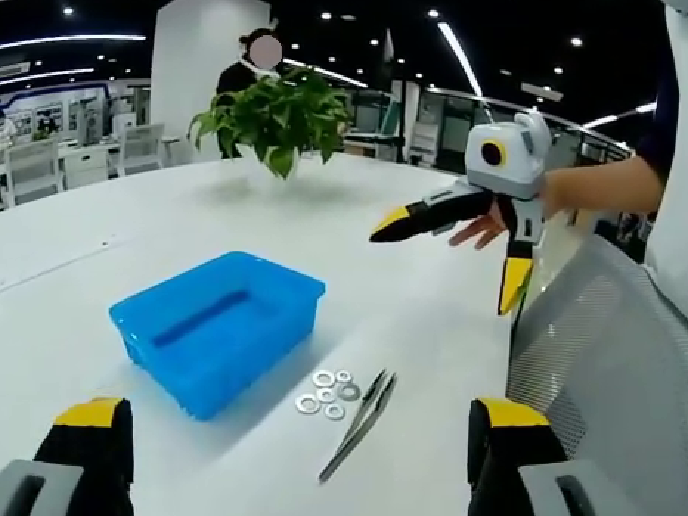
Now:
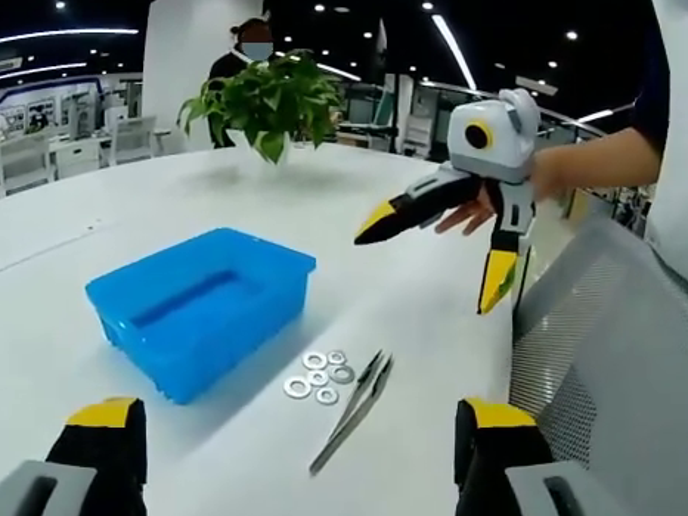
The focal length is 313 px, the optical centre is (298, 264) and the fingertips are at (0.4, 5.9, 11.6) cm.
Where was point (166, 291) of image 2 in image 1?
[183, 311]
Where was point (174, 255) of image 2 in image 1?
[192, 279]
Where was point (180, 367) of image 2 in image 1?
[201, 386]
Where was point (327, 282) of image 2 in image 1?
[335, 304]
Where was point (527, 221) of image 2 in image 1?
[539, 232]
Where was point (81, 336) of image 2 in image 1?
[100, 354]
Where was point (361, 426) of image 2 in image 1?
[366, 439]
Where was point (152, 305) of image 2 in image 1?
[171, 326]
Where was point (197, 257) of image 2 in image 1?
[213, 279]
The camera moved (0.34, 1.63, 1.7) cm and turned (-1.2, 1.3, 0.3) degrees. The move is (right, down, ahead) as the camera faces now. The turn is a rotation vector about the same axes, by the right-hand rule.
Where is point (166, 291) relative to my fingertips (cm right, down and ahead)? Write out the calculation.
Match in image 1: (183, 311)
Lens distortion: too large to triangulate
Depth ~ 27.7 cm
Right of the camera ~ -12.6 cm
Down from the camera ~ 2.6 cm
Offset = (right, down, depth) - fingertips = (-12.6, 2.6, 27.7) - (0.4, 5.9, 11.6) = (-13.0, -3.3, 16.1) cm
Between the fingers? no
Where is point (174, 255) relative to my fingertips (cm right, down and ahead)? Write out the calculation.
Match in image 1: (192, 279)
Lens distortion: small
Corrected for the turn = (192, 279) rotated by (1.2, -1.3, -0.3) degrees = (184, 273)
Shift in y = 273 - 255 = 18 px
Pixels from centre = 273 - 264 = 9 px
Depth = (focal length * move down - pixels from centre * move ahead) / shift = (313 * 1.63 - 9 * 1.7) / 18 = (510.19 - 15.3) / 18 = 494.89 / 18 = 27.5 cm
Right of the camera ~ -11.5 cm
Down from the camera ~ -0.8 cm
Offset = (right, down, depth) - fingertips = (-11.5, -0.8, 27.5) - (0.4, 5.9, 11.6) = (-11.9, -6.7, 15.9) cm
Between the fingers? no
